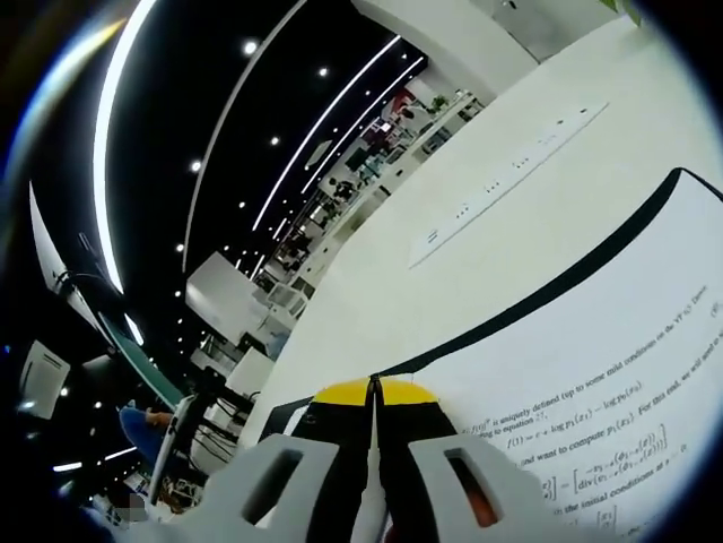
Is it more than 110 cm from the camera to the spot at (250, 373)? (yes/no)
yes

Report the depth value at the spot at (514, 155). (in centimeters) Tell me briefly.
The depth of the spot at (514, 155) is 21.0 cm.

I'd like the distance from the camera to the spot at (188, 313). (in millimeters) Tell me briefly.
The spot at (188, 313) is at a depth of 4030 mm.

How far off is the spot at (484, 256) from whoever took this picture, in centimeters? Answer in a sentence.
The z-distance from the camera to the spot at (484, 256) is 15.8 cm.

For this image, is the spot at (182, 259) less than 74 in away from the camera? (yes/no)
no

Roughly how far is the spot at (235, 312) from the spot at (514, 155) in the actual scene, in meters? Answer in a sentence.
In the real scene, the spot at (235, 312) and the spot at (514, 155) are separated by 4.469 m, point to point.

